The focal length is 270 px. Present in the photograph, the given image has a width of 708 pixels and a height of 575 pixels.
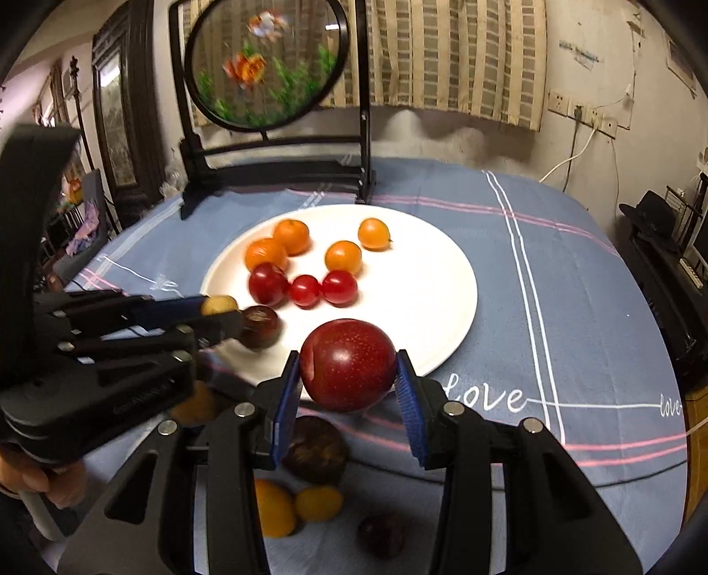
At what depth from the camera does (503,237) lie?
309 millimetres

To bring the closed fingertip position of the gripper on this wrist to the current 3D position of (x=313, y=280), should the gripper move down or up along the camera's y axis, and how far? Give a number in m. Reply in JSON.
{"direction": "up", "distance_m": 0.044}

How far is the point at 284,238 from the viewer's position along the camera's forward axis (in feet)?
0.957

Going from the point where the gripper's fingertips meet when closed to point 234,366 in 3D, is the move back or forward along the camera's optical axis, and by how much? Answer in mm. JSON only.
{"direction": "forward", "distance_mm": 44}

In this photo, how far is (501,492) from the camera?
0.120 m

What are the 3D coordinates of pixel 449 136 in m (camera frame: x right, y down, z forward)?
(0.371, -0.568, 0.853)

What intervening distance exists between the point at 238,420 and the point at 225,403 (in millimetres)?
141

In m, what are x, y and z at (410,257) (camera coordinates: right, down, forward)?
(0.065, -0.034, 0.291)

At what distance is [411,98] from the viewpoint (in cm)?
75.7

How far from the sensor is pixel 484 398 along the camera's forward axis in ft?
0.572

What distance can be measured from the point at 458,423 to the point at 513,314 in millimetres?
201

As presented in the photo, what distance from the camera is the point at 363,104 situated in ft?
1.074

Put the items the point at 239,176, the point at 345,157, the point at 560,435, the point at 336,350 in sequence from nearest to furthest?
the point at 336,350 → the point at 560,435 → the point at 239,176 → the point at 345,157

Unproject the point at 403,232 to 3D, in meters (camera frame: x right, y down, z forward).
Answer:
(0.062, -0.066, 0.309)

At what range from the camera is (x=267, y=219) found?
386mm

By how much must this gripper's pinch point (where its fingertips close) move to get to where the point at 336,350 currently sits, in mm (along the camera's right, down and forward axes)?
(-7, -12, -26)

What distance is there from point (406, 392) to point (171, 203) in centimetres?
60.2

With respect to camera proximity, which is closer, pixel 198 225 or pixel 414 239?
pixel 414 239

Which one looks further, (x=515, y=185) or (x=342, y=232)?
(x=515, y=185)

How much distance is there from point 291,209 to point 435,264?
24.7 centimetres

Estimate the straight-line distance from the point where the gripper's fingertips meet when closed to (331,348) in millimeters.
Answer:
30

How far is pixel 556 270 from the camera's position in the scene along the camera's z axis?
0.848 feet

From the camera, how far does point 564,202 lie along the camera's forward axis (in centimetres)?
38.6

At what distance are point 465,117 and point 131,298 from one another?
1.061 metres

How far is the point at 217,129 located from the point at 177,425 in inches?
56.07

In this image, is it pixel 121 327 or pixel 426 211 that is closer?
pixel 121 327

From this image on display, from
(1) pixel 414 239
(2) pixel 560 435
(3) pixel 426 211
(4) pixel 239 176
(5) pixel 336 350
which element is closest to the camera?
(5) pixel 336 350
